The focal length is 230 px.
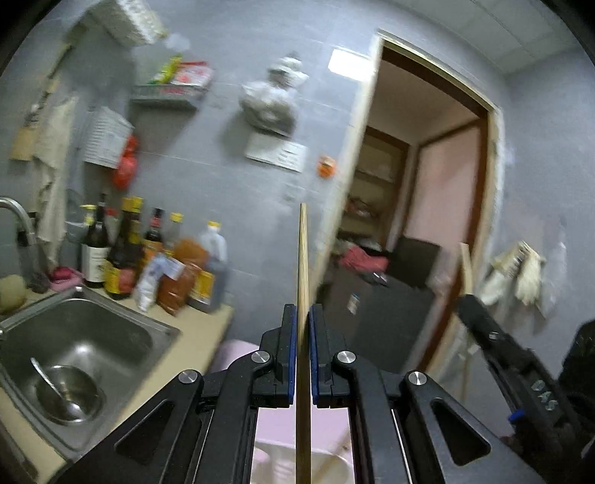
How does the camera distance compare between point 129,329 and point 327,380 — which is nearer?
point 327,380

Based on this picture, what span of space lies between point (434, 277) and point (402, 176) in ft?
3.596

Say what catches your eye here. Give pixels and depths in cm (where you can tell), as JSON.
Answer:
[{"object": "steel bowl", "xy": [67, 391]}, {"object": "white cup", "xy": [329, 467]}, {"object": "sink", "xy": [71, 337]}, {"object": "darker wooden chopstick", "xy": [302, 269], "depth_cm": 15.4}]

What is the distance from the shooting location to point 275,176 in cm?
68.8

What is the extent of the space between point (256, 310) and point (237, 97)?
27.79 inches

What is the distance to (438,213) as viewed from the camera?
1.405m

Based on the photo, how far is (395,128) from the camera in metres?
1.904

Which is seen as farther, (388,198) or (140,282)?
(388,198)

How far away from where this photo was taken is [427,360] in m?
0.909

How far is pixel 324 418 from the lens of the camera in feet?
1.085

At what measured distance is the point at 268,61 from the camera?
0.640m

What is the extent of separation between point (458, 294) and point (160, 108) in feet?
4.690

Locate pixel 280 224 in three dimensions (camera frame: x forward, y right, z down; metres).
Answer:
(0.706, -0.051, -0.053)

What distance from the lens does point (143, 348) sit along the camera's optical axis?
410mm

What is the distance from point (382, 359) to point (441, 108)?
6.561ft

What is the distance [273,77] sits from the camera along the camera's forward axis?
22.72 inches

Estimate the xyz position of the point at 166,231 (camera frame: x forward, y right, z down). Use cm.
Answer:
(65.8, -41.4, -3.6)

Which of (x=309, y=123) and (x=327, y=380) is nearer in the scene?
(x=327, y=380)
